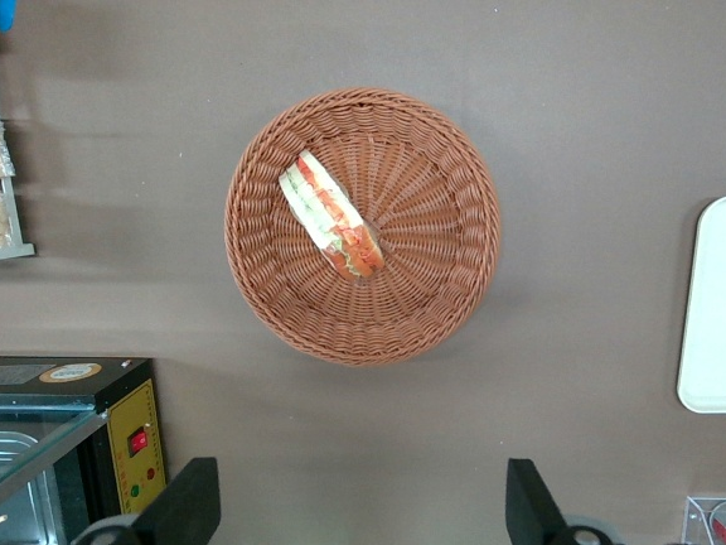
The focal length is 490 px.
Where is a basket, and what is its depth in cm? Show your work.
Position in the image: (439, 273)
Edges: (224, 227), (499, 227)
Size in the image = 499 - 224 = 275 px
Actual size ~ 29.1 cm
Depth = focal length * actual size / size in the image = 490 * 29.1 / 275 = 51.9 cm
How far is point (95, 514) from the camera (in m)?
0.522
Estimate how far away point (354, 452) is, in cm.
64.4
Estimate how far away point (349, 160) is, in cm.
54.3
